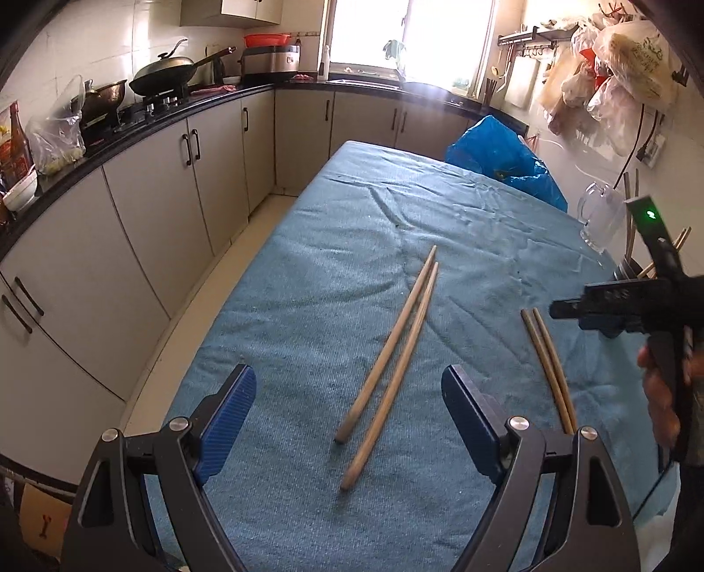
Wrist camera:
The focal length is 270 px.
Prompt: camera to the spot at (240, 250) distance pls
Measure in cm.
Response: roughly 133.5 centimetres

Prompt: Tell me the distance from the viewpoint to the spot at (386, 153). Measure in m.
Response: roughly 0.515 metres

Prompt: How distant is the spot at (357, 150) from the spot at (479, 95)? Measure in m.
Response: roughly 1.658 metres

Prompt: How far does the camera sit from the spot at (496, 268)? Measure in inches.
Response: roughly 12.0 inches

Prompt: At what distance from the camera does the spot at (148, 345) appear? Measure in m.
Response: roughly 0.804 metres

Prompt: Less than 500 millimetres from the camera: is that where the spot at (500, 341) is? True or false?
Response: true

